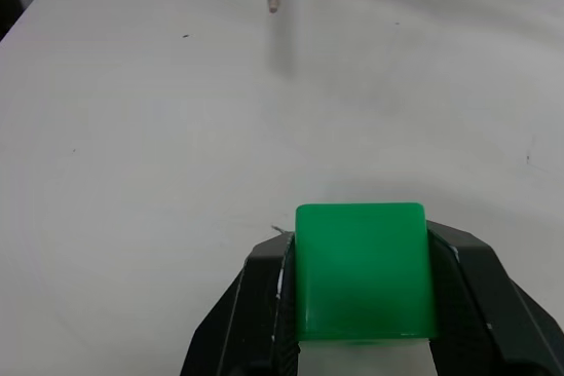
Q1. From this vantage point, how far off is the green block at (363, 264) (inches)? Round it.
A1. 3 in

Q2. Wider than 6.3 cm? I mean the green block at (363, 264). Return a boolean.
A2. false

